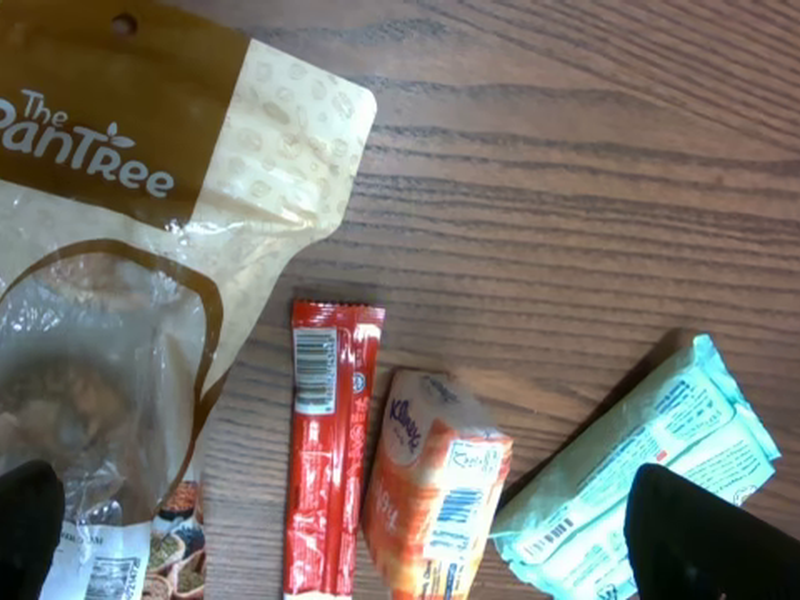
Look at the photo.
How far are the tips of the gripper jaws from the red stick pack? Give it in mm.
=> 103 millimeters
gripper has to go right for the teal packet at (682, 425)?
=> yes
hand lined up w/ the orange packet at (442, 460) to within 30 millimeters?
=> no
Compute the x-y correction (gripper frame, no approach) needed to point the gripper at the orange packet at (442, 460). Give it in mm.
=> right by 34 millimeters / down by 48 millimeters
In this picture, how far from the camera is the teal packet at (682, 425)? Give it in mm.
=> 224 millimeters
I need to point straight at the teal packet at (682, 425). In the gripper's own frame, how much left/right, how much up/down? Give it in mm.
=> right by 145 millimeters / down by 73 millimeters
